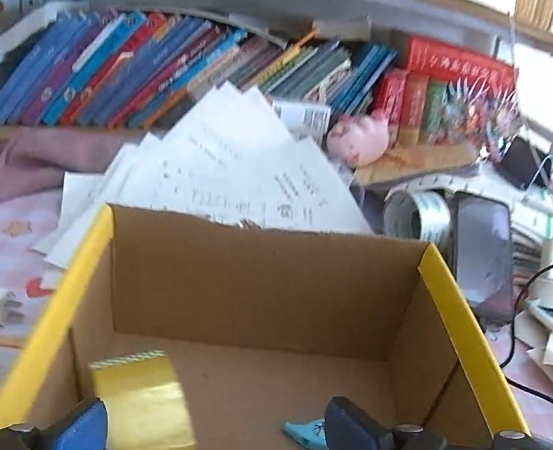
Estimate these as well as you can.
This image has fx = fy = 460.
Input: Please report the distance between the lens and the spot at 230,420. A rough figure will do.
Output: 30 centimeters
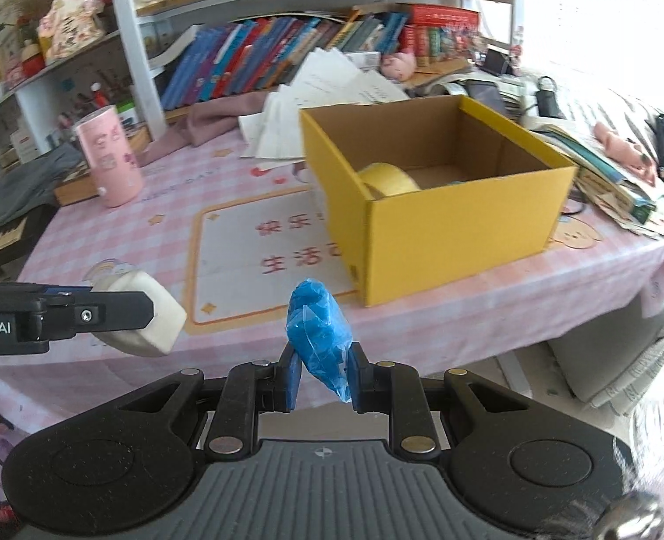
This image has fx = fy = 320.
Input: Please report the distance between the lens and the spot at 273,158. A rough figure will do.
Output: 51 centimeters
